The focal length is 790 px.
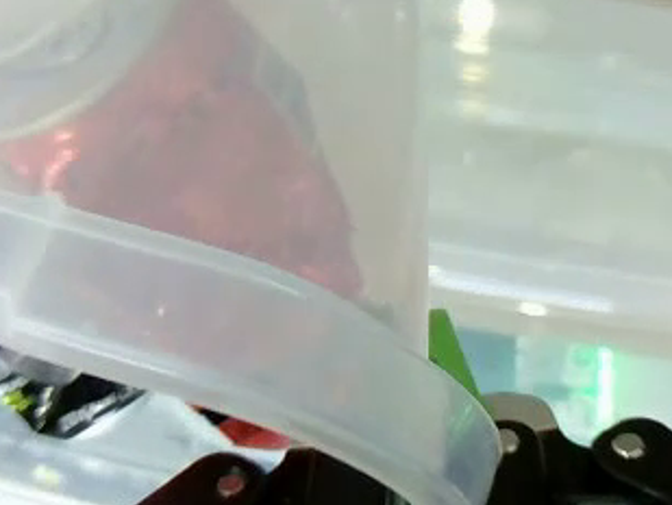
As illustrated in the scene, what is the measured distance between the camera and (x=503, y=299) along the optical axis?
15.26 inches

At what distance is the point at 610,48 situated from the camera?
0.264 metres

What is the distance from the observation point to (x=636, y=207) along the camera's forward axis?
1.074 ft

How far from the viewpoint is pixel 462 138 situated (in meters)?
0.316

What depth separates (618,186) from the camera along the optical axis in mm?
321

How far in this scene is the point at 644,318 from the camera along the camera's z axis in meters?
0.382

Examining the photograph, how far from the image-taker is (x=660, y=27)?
0.259m
